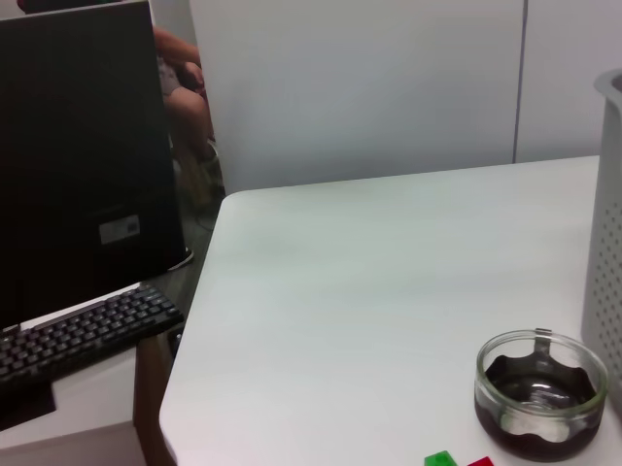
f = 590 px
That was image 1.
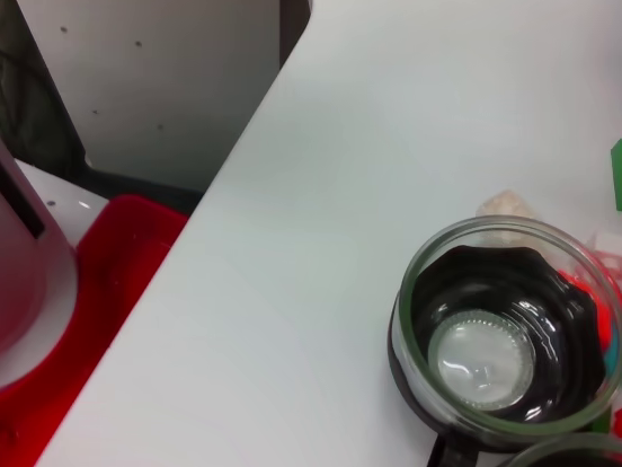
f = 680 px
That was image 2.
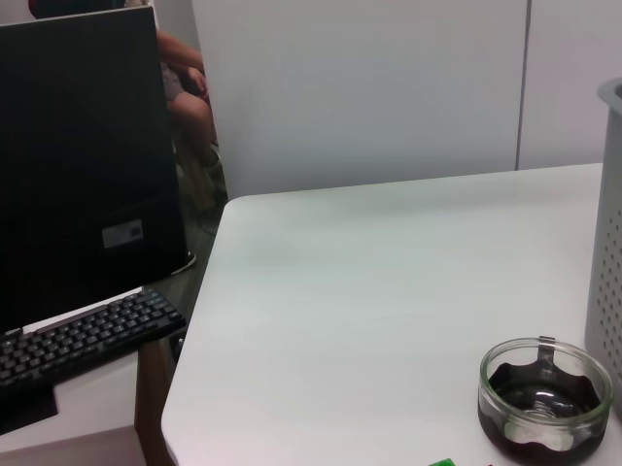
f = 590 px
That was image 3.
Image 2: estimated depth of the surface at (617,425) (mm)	244
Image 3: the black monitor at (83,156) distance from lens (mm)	658
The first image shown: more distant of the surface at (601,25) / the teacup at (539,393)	surface at (601,25)
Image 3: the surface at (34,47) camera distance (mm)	583
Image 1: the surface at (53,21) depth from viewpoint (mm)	582
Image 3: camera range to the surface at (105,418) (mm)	710
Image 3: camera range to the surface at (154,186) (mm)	723
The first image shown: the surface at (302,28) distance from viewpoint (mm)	702
